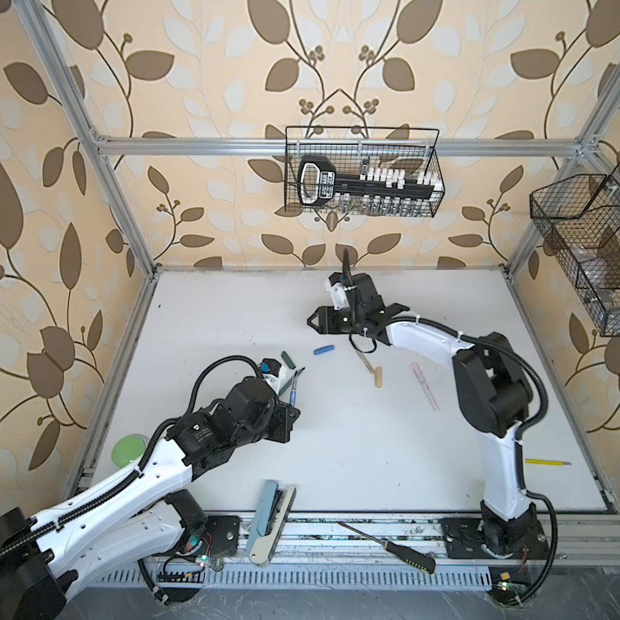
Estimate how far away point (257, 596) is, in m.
0.70
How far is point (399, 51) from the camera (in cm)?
78.5
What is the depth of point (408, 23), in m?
0.75
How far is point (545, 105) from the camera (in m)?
0.87
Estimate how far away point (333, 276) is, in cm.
91.2
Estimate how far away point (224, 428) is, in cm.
59.0
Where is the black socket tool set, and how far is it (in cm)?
(318, 181), 84.8 cm
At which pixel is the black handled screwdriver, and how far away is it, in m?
(420, 561), 0.706 m
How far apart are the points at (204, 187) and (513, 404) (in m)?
0.89
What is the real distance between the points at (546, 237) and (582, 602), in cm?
70.3
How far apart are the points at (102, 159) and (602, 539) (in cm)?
139.5
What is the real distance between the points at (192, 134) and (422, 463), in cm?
94.3
